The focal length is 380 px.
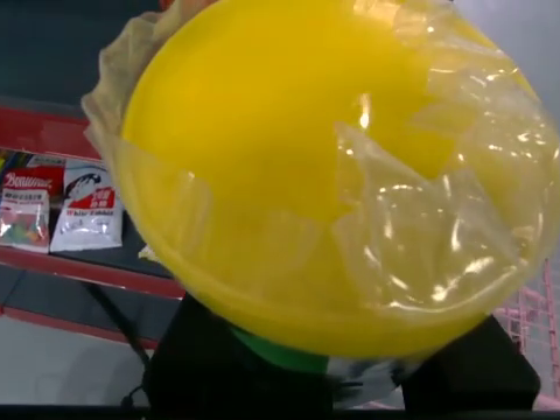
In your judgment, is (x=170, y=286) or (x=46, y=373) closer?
(x=170, y=286)

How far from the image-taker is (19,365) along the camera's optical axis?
109.8 centimetres

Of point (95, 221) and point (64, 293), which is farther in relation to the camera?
point (64, 293)

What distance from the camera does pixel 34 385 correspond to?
1.077 metres

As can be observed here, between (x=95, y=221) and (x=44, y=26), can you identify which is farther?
(x=95, y=221)

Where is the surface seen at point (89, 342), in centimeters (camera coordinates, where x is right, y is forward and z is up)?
(-55.3, 111.5, -38.5)

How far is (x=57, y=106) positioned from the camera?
0.335m

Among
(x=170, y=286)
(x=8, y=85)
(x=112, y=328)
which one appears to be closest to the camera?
(x=8, y=85)

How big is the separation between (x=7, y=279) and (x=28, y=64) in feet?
3.281

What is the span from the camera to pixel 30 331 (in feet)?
3.732

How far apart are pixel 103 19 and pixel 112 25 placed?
17 millimetres

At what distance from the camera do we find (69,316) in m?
1.071

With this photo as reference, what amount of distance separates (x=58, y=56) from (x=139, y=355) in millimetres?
891

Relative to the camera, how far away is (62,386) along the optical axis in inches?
42.26

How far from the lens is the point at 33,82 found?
13.89 inches

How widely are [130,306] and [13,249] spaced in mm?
409

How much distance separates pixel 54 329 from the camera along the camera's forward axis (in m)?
1.134

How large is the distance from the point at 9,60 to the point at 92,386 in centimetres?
98.2

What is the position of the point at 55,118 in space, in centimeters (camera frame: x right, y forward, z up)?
(-19.5, 33.3, 7.9)

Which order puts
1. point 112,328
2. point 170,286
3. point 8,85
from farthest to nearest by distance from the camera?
point 112,328 → point 170,286 → point 8,85

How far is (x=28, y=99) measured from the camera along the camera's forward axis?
13.43 inches

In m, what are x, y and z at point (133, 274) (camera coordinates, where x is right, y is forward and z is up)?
(-0.270, 0.709, -0.120)

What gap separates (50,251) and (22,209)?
0.325ft
